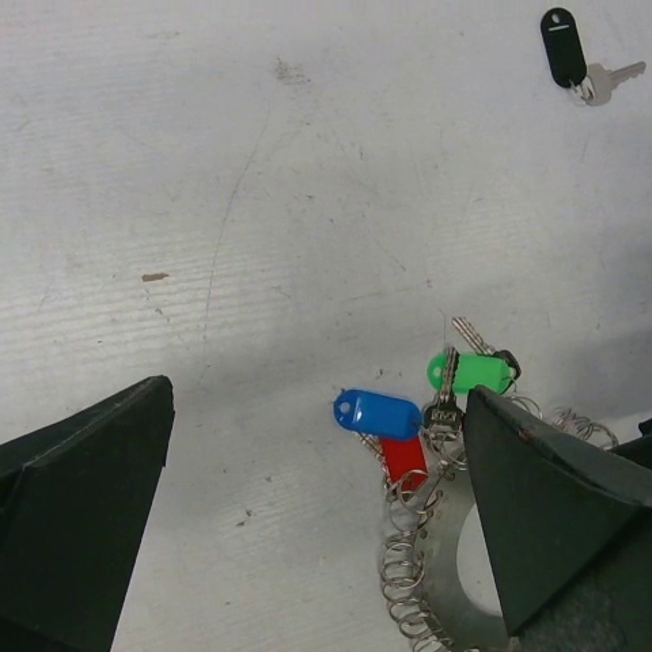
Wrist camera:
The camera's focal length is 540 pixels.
The gripper's remaining advance to be level with the black-tagged key at pixel <561, 40> is 26.4 centimeters.
The arm's lateral step to align the jaws with the blue key at pixel <381, 414> is 2.9 centimeters to the right.
The black-tagged key at pixel <561, 40> lies to the gripper's right.
The silver key at pixel <603, 80> is located 30.9 centimeters from the end effector's fingertips.
